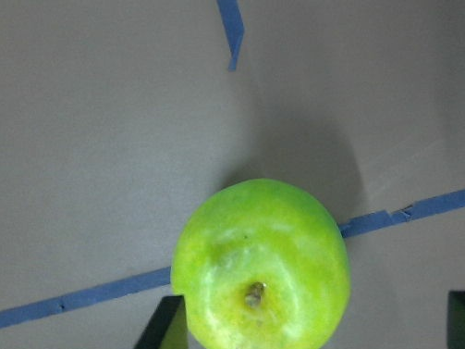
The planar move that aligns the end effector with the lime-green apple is 0.02 metres left and 0.01 metres up.
